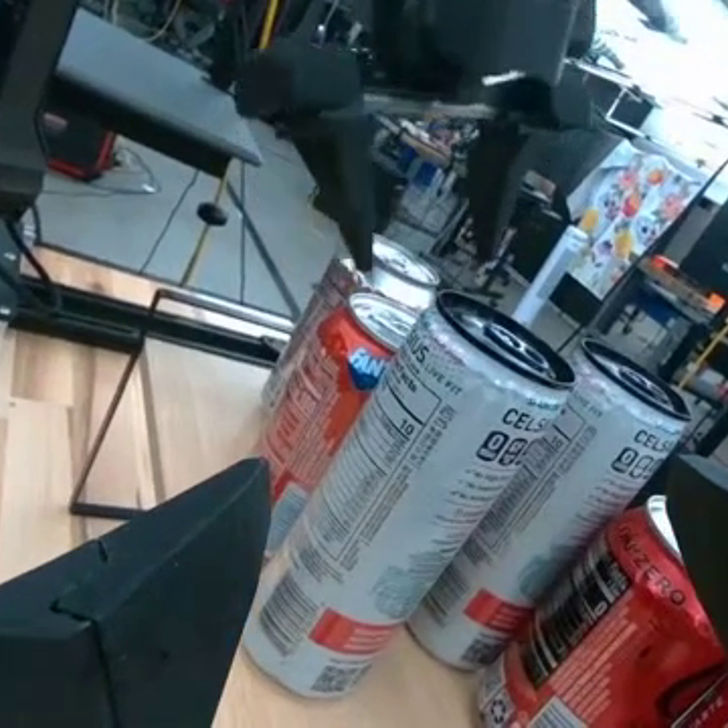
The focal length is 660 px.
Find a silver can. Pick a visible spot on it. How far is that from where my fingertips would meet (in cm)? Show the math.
Where the fingertips would meet: at (477, 479), depth ≈ 10.9 cm
Silver can: at (472, 393), depth ≈ 19.9 cm
Forward = object depth - fingertip depth = 19.9 - 10.9 = 9.0 cm
Right of the fingertips ≈ 0.7 cm
Down from the fingertips ≈ -1.1 cm
Straight-line distance = √(forward² + right² + down²) = √(9.0² + 0.7² + (-1.1)²) = 9.1 cm
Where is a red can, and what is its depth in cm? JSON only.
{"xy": [611, 664], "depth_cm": 23.3}
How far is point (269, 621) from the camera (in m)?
0.24
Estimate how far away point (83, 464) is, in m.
0.50
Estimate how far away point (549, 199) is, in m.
4.94
